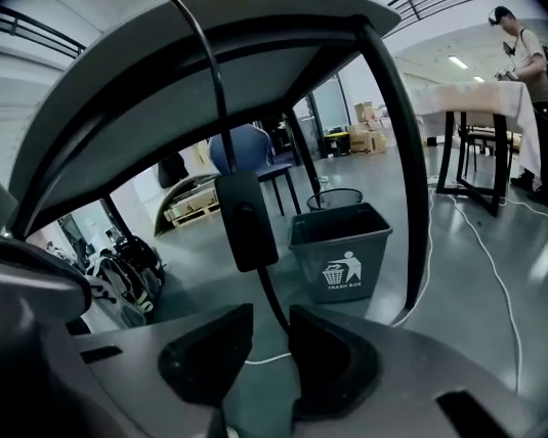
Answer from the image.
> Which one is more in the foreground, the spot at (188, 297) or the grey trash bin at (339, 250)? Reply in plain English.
It looks like the grey trash bin at (339, 250) is nearer.
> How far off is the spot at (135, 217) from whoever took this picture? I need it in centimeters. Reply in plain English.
Somewhere near 246cm.
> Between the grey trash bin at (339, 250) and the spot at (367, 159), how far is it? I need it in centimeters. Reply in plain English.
Roughly 286cm in a straight line.
